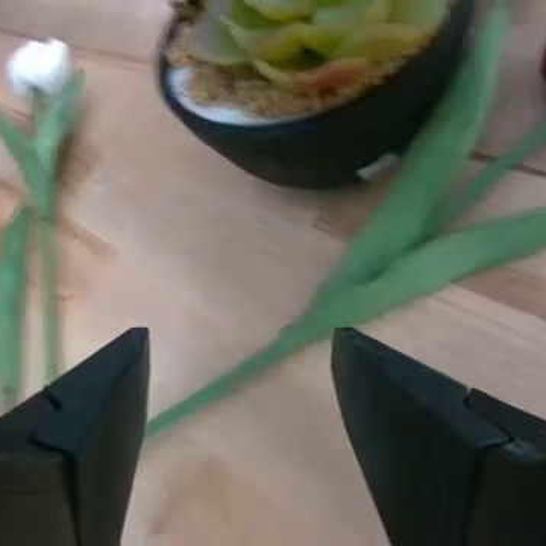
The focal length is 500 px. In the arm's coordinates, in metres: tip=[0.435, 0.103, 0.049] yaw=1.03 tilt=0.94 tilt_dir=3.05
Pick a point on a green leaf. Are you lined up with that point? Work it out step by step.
Green leaf: pixel (3, 287)
Spot straight below the gripper: (336, 403)
Gap right in the picture ≈ -0.157 m
Gap up in the picture ≈ 0.070 m
Picture right, in the arm's axes = (cos(yaw), sin(yaw)) = (cos(1.03), sin(1.03)) = (0.515, 0.857)
Picture up, in the arm's axes = (-sin(yaw), cos(yaw)) = (-0.857, 0.515)
Move = gap right · picture right + gap up · picture up = -0.157 · (0.515, 0.857) + 0.070 · (-0.857, 0.515) = (-0.141, -0.098) m
Target = tip + move = (0.435, 0.103) + (-0.141, -0.098) = (0.294, 0.005) m
Length of the move = √((-0.141)² + (-0.098)²) = 0.172 m
Lined up (within 0.02 m)? 0.172 ≥ 0.02, so no
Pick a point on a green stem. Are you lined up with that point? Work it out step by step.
Green stem: pixel (290, 342)
Spot straight below the gripper: (336, 403)
Gap right in the picture ≈ -0.013 m
Gap up in the picture ≈ 0.022 m
Picture right, in the arm's axes = (cos(yaw), sin(yaw)) = (cos(1.03), sin(1.03)) = (0.515, 0.857)
Picture up, in the arm's axes = (-sin(yaw), cos(yaw)) = (-0.857, 0.515)
Move = gap right · picture right + gap up · picture up = -0.013 · (0.515, 0.857) + 0.022 · (-0.857, 0.515) = (-0.026, 0.000) m
Target = tip + move = (0.435, 0.103) + (-0.026, 0.000) = (0.409, 0.103) m
Length of the move = √((-0.026)² + 0.000²) = 0.026 m
Lined up (within 0.02 m)? 0.026 ≥ 0.02, so no
